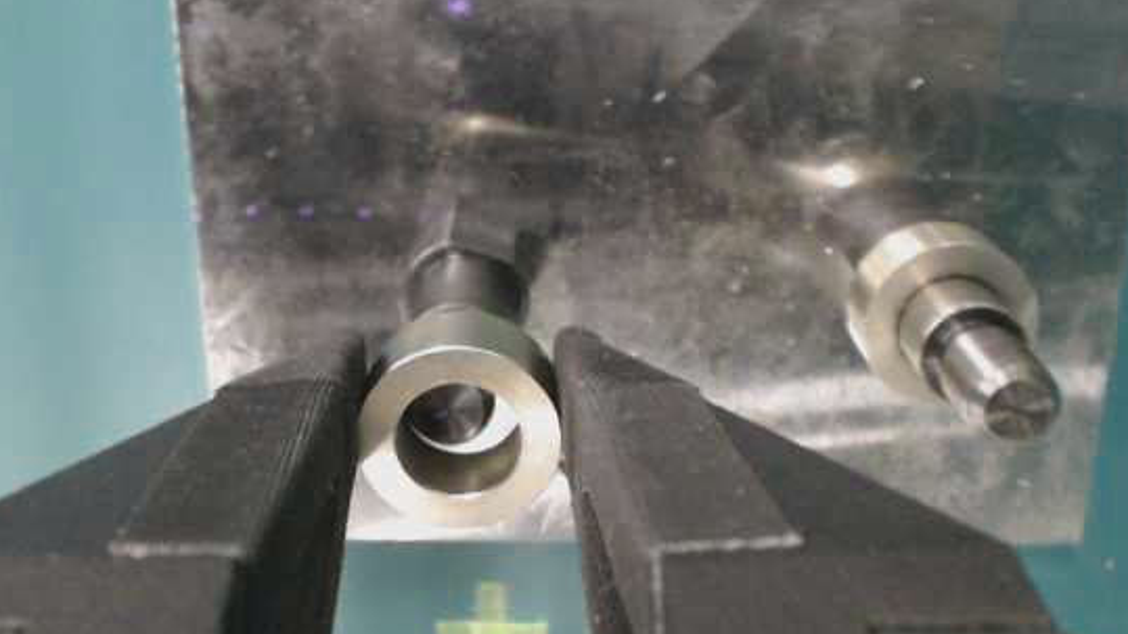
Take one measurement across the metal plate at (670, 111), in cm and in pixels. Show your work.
Actual size ≈ 14.7 cm
Edge pixels: (201, 244), (1124, 244)
Size in the image = 1124 - 201 = 923 px
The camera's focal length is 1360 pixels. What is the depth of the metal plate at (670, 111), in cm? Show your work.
Depth = focal length × actual size / size in the image = 1360 × 14.7 / 923 = 21.7 cm
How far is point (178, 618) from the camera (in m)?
0.087
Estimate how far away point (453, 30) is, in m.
0.207
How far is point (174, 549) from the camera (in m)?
0.091
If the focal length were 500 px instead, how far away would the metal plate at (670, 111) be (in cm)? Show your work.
Depth = focal length × actual size / size in the image = 500 × 14.7 / 923 = 8.0 cm
